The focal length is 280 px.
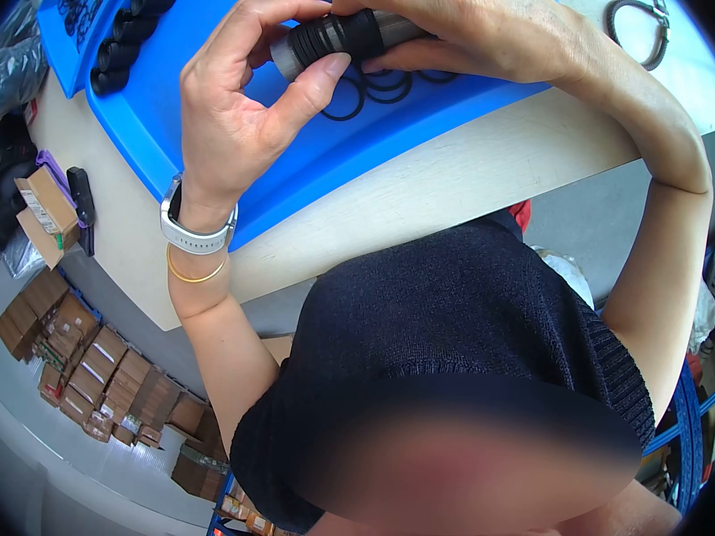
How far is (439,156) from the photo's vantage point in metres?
0.198

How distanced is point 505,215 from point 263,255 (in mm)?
335

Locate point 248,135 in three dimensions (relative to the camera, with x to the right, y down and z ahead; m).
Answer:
(-0.054, -0.066, 0.117)

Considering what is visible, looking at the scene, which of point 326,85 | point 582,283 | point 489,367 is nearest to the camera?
point 326,85

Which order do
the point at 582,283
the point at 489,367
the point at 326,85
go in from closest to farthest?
the point at 326,85 → the point at 489,367 → the point at 582,283

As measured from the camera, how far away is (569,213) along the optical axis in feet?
2.843

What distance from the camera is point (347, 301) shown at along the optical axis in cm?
22.2

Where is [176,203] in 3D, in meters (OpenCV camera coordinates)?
(-0.137, -0.049, 0.171)

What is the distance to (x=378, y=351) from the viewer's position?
179mm

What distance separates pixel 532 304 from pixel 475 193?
106 mm

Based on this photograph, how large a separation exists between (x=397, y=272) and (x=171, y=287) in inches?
9.37

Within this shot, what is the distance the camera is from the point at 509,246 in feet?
0.671

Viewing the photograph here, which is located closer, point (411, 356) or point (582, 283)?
point (411, 356)

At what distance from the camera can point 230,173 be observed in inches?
5.10

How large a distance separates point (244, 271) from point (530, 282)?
30.9 centimetres

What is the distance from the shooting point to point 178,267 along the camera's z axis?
21.9 cm

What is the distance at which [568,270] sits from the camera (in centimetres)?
90.0

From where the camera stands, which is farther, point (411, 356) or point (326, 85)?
point (411, 356)

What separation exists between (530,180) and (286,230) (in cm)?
23.7

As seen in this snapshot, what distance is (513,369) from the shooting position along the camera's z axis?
5.49 inches

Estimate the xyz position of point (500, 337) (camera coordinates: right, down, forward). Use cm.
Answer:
(9.6, 4.6, 16.1)

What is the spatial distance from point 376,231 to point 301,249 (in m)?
0.085
